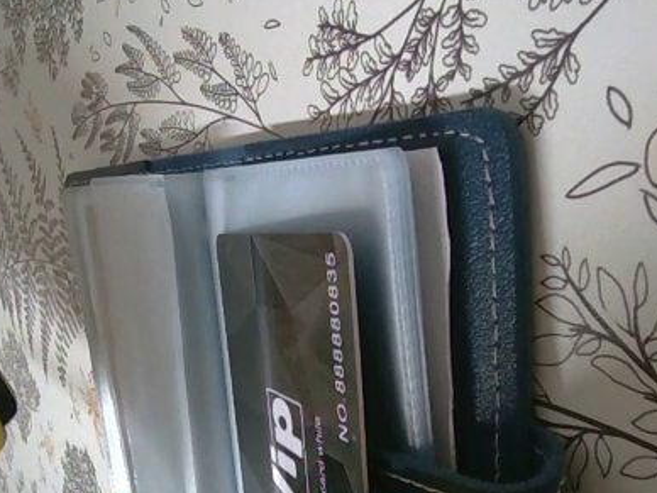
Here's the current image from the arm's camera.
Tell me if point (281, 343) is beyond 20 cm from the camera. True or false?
false
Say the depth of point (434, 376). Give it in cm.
~8.8 cm
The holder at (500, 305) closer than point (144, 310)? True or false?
true
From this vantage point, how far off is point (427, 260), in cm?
~8.8 cm
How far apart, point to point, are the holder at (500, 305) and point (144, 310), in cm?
~9.8 cm
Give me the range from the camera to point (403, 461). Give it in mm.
~88 mm
